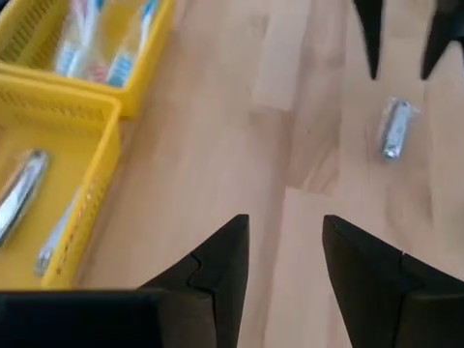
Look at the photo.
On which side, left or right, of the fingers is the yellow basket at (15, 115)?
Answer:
Left.
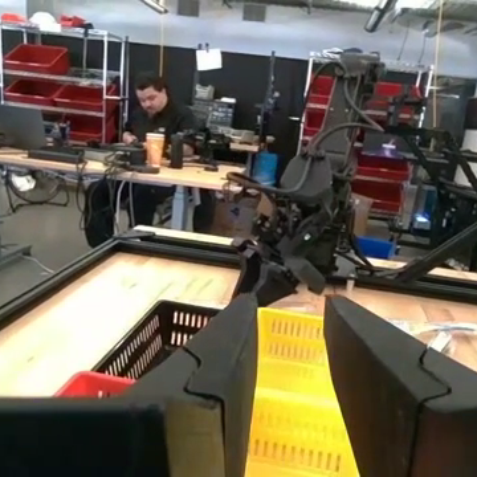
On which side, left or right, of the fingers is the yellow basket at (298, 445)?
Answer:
Right.
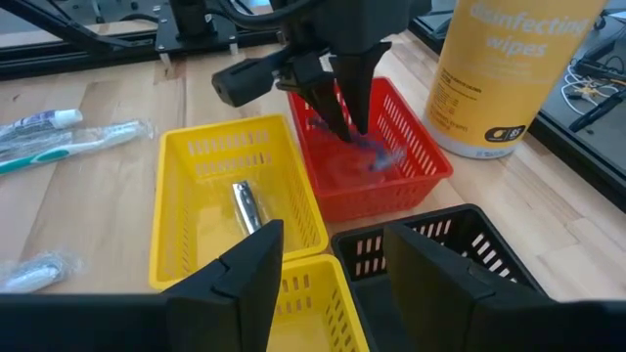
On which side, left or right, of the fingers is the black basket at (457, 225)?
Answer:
Right.
